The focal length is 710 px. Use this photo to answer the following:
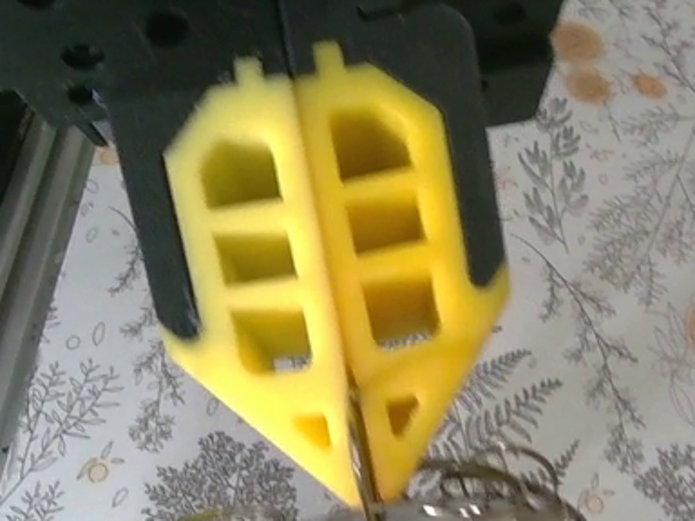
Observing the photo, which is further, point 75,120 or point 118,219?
point 118,219

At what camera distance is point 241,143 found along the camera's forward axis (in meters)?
0.102

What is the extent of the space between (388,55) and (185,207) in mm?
36

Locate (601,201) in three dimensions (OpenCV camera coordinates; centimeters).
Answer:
(13.7, -3.1, 37.9)

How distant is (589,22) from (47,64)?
0.425 metres

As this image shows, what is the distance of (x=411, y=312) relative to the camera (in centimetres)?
10.7

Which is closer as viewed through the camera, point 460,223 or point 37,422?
point 460,223

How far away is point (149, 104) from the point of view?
103 mm

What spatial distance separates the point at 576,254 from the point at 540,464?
117 millimetres

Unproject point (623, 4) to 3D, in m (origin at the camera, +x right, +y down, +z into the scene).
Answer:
(0.186, -0.172, 0.483)

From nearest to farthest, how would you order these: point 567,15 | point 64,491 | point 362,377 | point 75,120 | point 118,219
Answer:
point 362,377, point 75,120, point 64,491, point 118,219, point 567,15

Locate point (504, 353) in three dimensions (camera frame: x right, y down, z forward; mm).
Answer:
(72, 43, 322)

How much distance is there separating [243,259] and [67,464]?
0.218 metres

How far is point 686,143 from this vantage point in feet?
1.340

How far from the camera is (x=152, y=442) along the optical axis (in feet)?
0.949

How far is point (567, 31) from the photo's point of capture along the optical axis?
18.16 inches

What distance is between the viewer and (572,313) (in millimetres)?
336

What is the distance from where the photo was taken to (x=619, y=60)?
0.449 metres

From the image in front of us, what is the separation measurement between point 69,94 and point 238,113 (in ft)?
0.139

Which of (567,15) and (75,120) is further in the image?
(567,15)

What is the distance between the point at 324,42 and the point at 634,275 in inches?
11.53

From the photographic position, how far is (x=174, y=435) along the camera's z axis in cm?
29.1

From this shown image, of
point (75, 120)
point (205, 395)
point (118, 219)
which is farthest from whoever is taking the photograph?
point (118, 219)
